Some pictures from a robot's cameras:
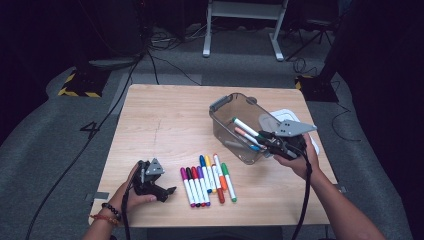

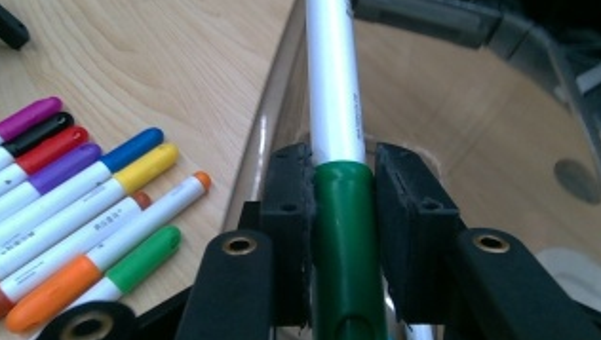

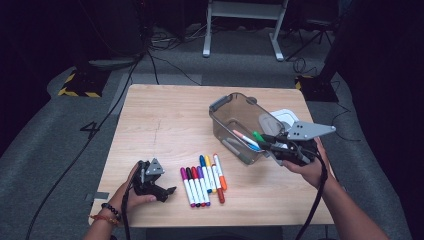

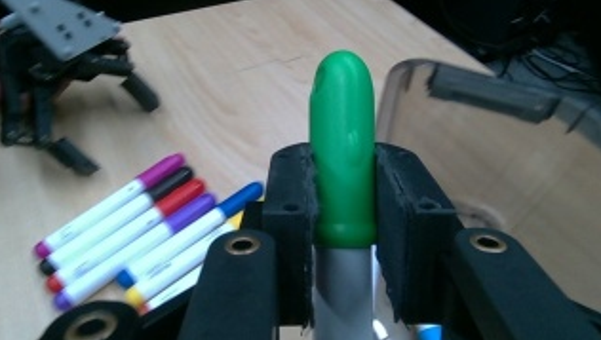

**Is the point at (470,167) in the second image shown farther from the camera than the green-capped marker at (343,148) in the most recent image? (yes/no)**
Yes

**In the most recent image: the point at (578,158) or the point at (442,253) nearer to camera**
The point at (442,253)

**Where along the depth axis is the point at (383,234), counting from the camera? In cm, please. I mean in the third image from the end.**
Roughly 8.8 centimetres

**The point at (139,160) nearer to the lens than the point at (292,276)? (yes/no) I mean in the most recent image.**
No

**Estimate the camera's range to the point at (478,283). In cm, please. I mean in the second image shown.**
Roughly 6.1 centimetres

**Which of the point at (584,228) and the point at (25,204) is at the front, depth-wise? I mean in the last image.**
The point at (584,228)

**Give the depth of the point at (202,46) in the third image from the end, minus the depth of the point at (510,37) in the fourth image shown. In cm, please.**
-128.4 centimetres

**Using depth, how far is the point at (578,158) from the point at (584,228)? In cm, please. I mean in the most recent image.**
Roughly 5.2 centimetres

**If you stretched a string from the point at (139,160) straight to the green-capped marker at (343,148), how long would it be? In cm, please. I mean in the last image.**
Roughly 32.9 centimetres

